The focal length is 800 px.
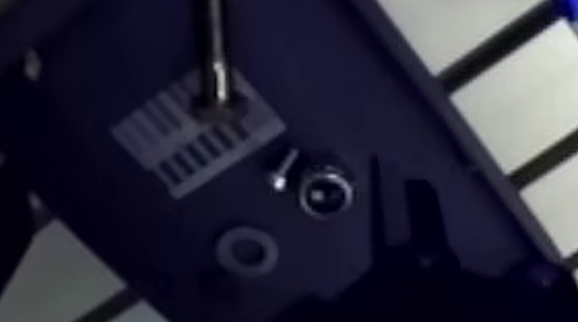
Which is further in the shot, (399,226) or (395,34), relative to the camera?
(395,34)

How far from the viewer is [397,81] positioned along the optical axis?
258 mm

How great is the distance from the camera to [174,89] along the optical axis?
0.261 m

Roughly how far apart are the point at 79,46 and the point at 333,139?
91 millimetres

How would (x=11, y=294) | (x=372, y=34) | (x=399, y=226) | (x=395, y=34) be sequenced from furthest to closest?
(x=11, y=294), (x=372, y=34), (x=395, y=34), (x=399, y=226)

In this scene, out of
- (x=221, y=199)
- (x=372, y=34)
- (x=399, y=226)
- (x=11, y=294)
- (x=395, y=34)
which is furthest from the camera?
(x=11, y=294)

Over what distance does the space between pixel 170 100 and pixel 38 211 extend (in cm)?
8.2

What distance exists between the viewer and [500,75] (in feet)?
0.861

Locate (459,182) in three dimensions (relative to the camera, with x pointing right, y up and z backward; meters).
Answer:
(0.060, -0.008, -0.277)

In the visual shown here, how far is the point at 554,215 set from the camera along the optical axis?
11.52 inches

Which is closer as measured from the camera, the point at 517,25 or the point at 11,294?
the point at 517,25

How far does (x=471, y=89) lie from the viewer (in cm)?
26.6

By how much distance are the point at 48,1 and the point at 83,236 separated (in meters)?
0.084

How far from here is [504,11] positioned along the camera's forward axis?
0.250 m

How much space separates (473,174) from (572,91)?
1.80 inches

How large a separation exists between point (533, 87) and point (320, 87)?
74 mm

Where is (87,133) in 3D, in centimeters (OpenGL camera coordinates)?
(-7.0, 0.9, -27.1)

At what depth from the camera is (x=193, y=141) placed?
10.69 inches

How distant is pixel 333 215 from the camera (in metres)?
0.270

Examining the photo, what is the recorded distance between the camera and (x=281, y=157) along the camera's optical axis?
0.896 feet

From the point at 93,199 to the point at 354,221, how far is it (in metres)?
0.094

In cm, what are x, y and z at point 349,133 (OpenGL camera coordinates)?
(2.1, 0.9, -26.8)
